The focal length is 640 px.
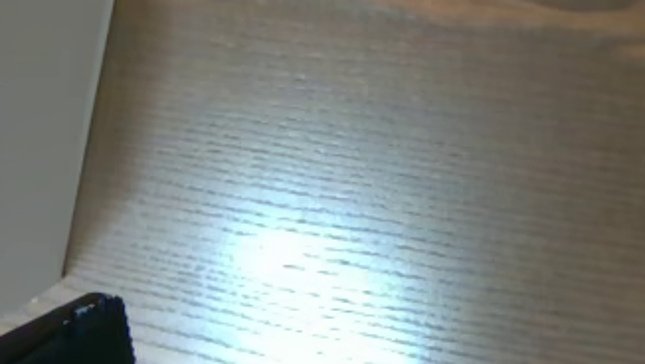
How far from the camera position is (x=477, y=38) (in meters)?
0.241

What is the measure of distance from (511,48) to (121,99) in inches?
6.48

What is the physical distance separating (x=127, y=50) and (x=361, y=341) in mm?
158

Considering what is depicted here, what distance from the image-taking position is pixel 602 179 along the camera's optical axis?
241mm

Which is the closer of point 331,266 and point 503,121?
point 503,121

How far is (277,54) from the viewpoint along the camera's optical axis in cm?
26.3

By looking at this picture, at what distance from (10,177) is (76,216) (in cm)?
5.9

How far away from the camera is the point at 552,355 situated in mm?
265

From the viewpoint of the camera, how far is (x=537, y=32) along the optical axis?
0.768ft

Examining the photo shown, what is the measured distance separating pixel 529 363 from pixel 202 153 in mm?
164

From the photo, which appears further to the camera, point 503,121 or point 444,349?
point 444,349

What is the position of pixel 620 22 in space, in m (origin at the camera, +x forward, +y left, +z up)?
(0.225, -0.113, 0.060)

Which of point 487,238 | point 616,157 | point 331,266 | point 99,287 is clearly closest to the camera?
point 616,157

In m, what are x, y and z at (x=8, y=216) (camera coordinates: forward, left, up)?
(0.255, 0.112, -0.011)

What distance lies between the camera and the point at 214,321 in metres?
0.302

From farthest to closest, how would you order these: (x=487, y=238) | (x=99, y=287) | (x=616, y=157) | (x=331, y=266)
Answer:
(x=99, y=287) > (x=331, y=266) > (x=487, y=238) > (x=616, y=157)

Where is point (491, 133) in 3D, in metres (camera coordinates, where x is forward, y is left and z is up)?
(0.248, -0.068, 0.019)

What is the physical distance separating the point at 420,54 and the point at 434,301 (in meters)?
0.104

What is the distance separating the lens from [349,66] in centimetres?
25.7

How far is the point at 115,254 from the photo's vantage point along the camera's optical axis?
0.306 metres

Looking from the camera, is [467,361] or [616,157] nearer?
[616,157]

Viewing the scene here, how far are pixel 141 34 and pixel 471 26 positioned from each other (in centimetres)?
13.7

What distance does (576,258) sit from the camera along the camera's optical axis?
0.252 meters
